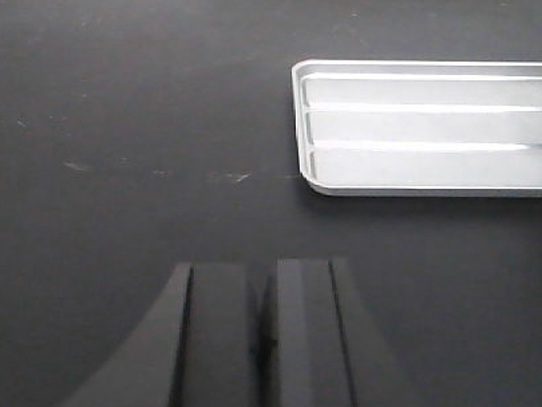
Distance of the spot at (533, 277) relative to the spot at (490, 95), in centimetres?

16.7

Taking depth into account, what's the distance between the spot at (19, 40) and the spot at (523, 105), in centimetres?

37.3

If I drew a straight line from the spot at (518, 24) to the spot at (327, 125), how long would it be, in centimetres?

23.7

Is it the spot at (327, 125) or the spot at (19, 40) that's farther from the camera?

spot at (19, 40)

